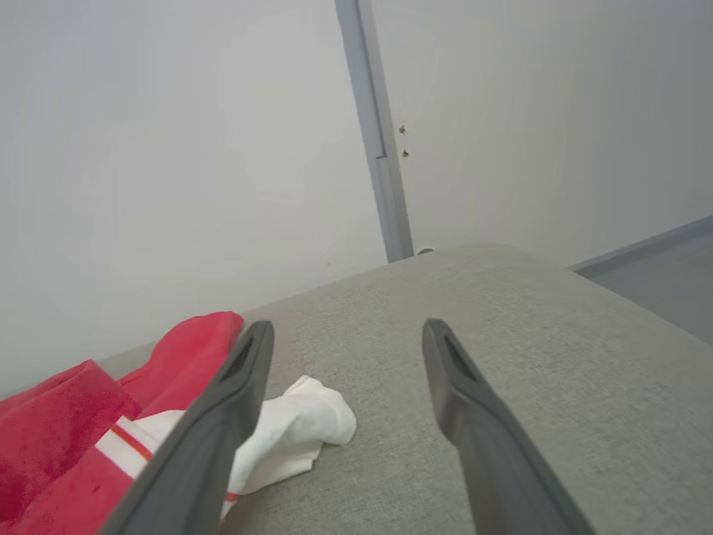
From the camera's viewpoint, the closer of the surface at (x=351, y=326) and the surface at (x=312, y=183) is the surface at (x=351, y=326).
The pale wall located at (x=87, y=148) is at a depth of 44.5 centimetres.
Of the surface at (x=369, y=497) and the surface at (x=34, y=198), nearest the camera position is the surface at (x=369, y=497).
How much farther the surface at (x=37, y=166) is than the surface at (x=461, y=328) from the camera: 12.3 centimetres.
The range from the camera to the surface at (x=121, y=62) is 42.7 centimetres.
